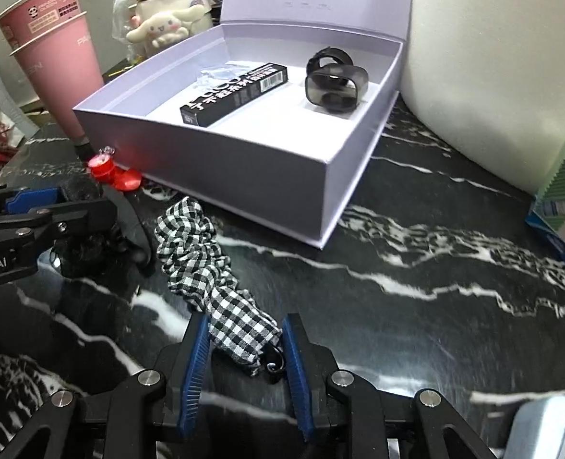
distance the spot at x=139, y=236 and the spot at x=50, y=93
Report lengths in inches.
7.6in.

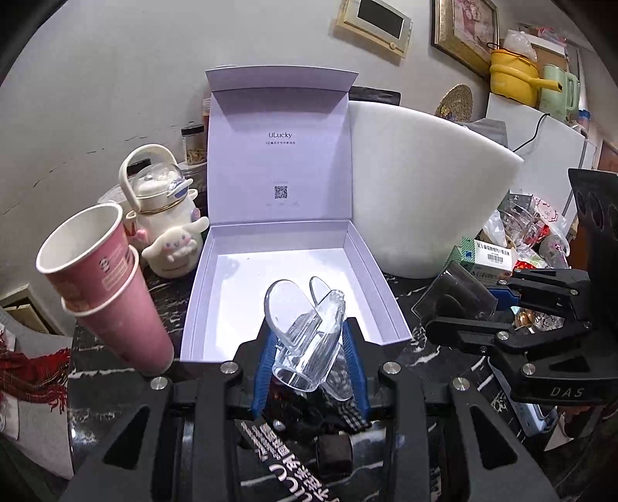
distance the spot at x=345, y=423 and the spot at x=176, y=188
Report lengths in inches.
12.2in.

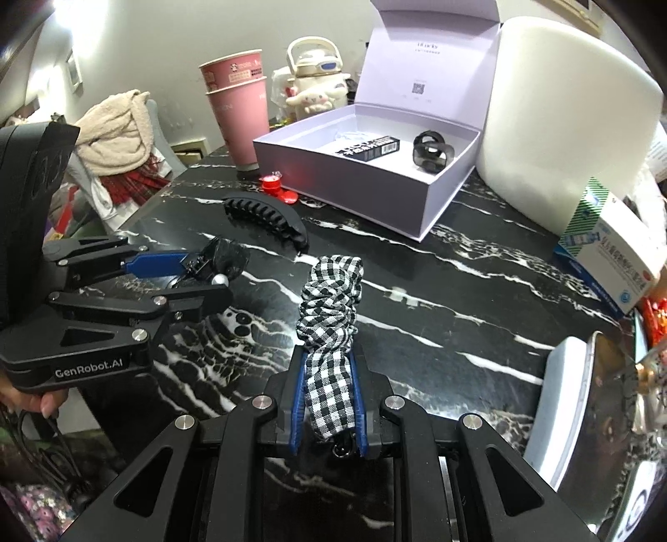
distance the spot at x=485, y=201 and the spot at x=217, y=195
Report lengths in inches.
13.4in.

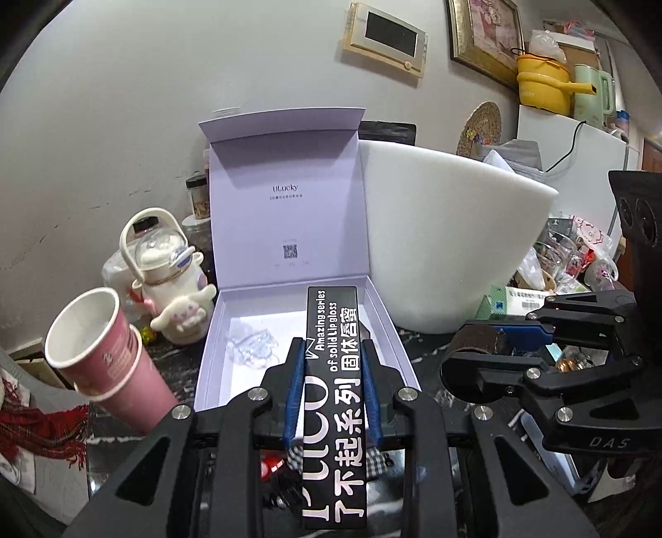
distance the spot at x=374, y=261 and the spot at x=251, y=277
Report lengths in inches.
7.0in.

